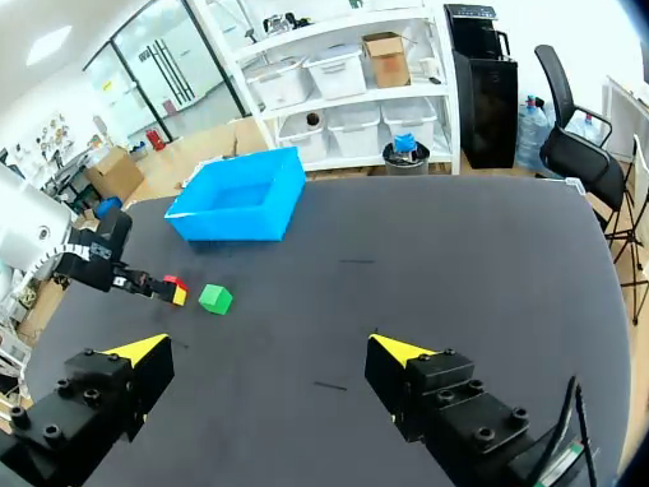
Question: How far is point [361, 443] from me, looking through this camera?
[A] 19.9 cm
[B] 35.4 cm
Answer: [A]

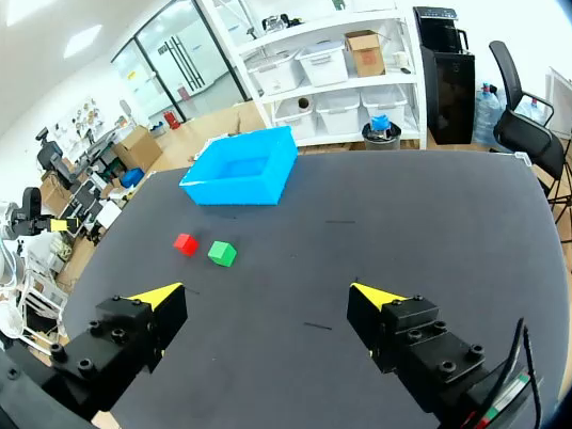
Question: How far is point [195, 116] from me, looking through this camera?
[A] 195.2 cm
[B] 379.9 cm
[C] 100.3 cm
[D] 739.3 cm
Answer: [B]

